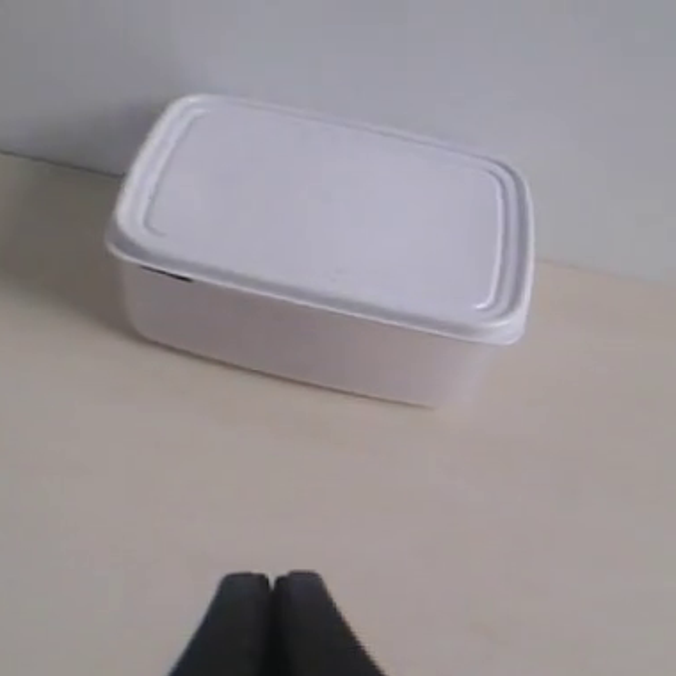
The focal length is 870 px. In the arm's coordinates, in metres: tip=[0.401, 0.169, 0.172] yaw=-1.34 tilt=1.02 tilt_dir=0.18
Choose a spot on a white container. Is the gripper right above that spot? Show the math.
White container: pixel (290, 244)
Going straight down, the gripper lands: below the image
Offset right in the image ≈ 0.029 m
Offset up in the image ≈ 0.254 m
Image right, in the arm's axes = (cos(yaw), sin(yaw)) = (cos(-1.34), sin(-1.34)) = (0.229, -0.973)
Image up, in the arm's axes = (-sin(yaw), cos(yaw)) = (0.973, 0.229)
Move = offset right * image right + offset up * image up = 0.029 * (0.229, -0.973) + 0.254 * (0.973, 0.229) = (0.254, 0.030) m
Target = tip + move = (0.401, 0.169) + (0.254, 0.030) = (0.655, 0.199) m
Length of the move = sqrt(0.254^2 + 0.030^2) = 0.256 m
Lined up (within 0.02 m)? 0.256 >= 0.02, so no
